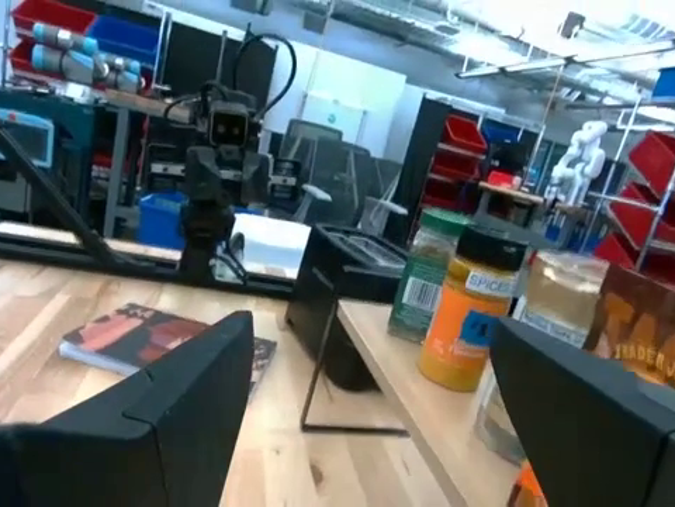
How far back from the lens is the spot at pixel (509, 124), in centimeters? The camera is 484.3 cm from the spot at pixel (509, 124).
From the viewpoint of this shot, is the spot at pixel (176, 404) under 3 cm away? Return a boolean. false
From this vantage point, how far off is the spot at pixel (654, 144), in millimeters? The camera is 2694 mm from the spot at pixel (654, 144).
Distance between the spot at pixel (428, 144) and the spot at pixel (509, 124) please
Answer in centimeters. 98.7 cm
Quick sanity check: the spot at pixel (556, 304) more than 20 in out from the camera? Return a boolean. false
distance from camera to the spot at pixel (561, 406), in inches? Estimated at 3.1 in.
